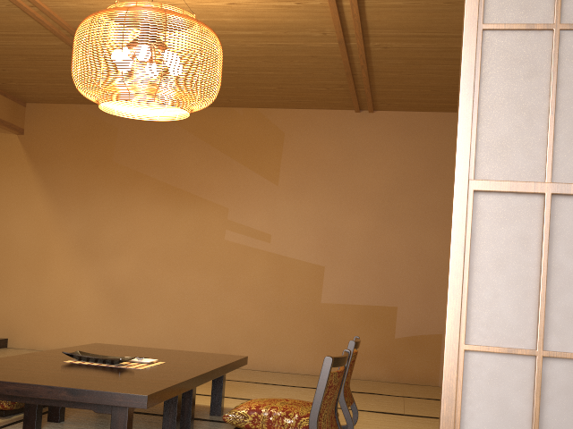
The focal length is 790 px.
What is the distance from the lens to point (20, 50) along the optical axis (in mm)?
6147

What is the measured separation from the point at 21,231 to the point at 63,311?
94cm

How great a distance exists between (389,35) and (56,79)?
3156 millimetres

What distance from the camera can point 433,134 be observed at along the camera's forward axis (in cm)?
742

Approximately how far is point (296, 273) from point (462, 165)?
6031mm

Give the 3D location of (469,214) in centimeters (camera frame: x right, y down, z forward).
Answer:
(33, 0, 146)

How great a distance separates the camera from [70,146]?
7912mm

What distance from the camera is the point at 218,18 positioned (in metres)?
5.18

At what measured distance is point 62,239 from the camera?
7.83 metres

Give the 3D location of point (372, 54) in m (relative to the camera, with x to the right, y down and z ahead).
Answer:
(0.61, -1.14, 5.80)

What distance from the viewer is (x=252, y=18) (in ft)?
16.9

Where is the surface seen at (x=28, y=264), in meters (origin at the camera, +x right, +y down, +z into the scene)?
(-2.60, 0.50, 7.85)

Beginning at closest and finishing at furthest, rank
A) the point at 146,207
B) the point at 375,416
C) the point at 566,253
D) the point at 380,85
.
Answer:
the point at 566,253
the point at 375,416
the point at 380,85
the point at 146,207

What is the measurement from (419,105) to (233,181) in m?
1.86

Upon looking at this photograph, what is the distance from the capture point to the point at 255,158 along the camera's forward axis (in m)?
7.63

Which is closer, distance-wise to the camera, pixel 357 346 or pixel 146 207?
pixel 357 346

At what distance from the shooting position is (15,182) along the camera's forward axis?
796 cm

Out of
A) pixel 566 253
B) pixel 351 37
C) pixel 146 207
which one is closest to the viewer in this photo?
pixel 566 253

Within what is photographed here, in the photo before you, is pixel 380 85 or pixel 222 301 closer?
pixel 380 85

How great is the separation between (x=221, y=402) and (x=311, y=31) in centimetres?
249

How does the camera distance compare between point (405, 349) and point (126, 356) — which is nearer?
point (126, 356)

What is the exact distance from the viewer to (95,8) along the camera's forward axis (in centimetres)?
510

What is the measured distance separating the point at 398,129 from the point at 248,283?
201cm
